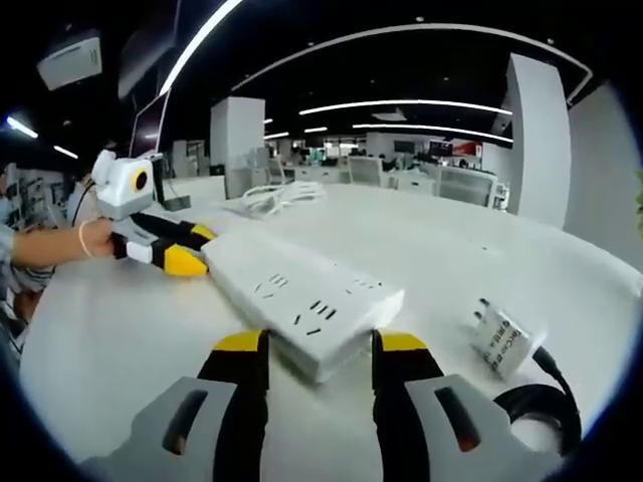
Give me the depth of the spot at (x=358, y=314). 11.9 cm.
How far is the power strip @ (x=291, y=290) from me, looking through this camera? 14.5 cm.
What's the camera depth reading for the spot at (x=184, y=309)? 16.0 cm.
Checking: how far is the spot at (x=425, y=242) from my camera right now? 31.9 cm.
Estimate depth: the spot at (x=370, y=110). 441.2 cm.
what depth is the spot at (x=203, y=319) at 15.3 cm.
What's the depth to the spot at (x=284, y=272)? 16.6 cm.
